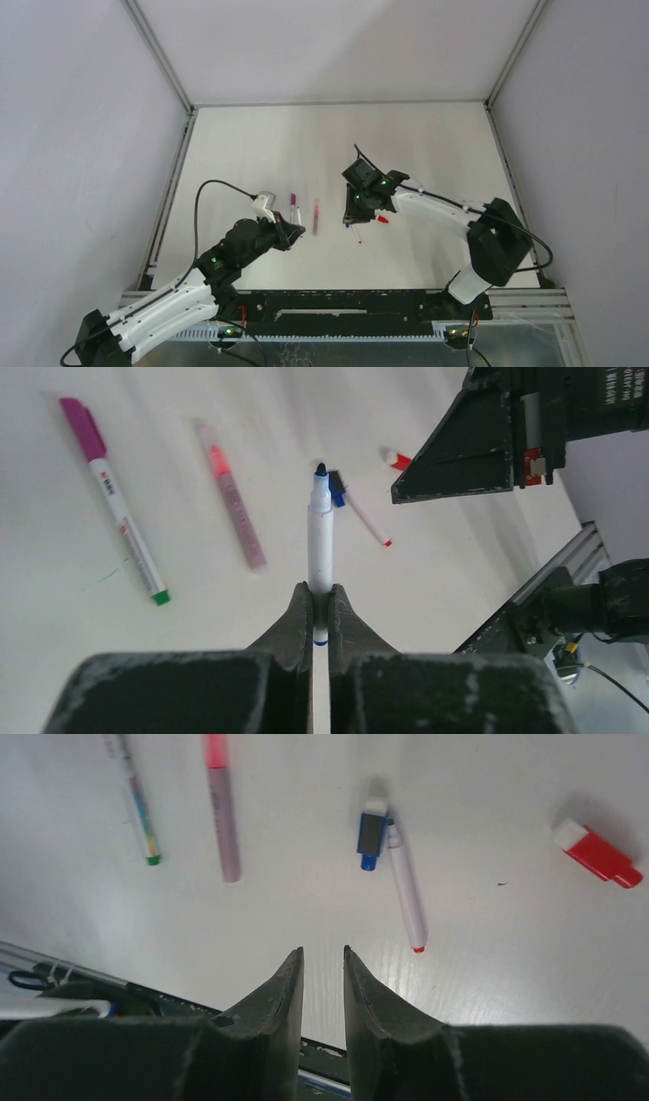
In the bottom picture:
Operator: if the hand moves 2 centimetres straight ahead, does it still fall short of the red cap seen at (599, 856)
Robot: yes
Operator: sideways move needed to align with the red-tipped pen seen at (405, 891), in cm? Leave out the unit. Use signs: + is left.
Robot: -4.8
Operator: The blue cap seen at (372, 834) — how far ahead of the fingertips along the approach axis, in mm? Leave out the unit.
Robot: 65
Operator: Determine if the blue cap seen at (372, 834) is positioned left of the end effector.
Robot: no
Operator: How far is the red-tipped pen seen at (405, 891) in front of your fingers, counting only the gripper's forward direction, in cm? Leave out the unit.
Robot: 5.4
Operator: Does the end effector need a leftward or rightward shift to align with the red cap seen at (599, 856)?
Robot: right
